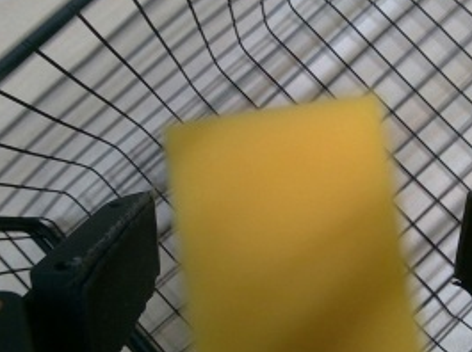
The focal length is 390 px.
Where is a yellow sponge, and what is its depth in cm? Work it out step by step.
Location: (298, 306)
Endpoints: (185, 272), (397, 246)
Size in the image = √((397 − 185)² + (272 − 246)²) = 214 px
Real size ≈ 6.3 cm
Depth = focal length × real size / size in the image = 390 × 6.3 / 214 = 11.5 cm
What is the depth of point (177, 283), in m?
0.151
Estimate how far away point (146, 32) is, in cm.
16.1
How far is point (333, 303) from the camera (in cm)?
11.2
